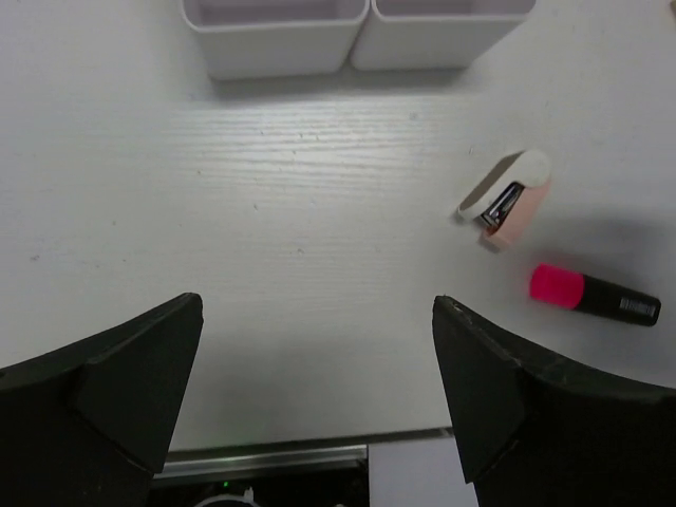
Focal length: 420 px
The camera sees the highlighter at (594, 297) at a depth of 30 centimeters.
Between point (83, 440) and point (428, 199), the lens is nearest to point (83, 440).
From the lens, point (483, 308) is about 31 centimeters away.
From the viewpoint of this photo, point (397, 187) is 29 centimeters away.
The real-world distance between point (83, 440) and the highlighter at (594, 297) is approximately 33 centimeters.
